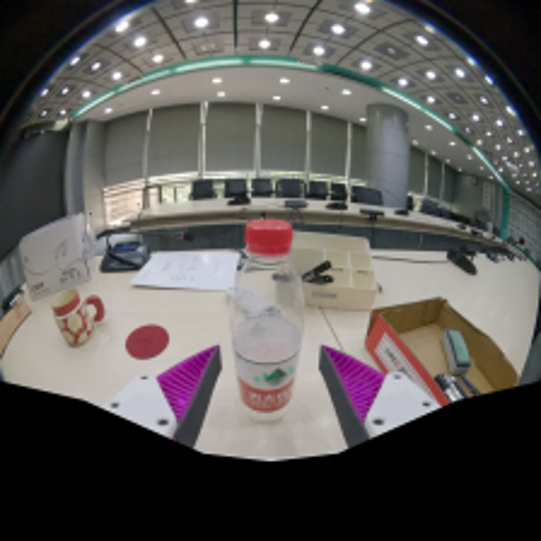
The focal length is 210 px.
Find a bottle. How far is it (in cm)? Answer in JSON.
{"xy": [266, 300], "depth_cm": 14.4}
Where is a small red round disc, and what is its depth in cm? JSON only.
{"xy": [148, 341], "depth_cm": 31.7}
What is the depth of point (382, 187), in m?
3.624
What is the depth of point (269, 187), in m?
4.631
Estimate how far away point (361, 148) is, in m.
5.267
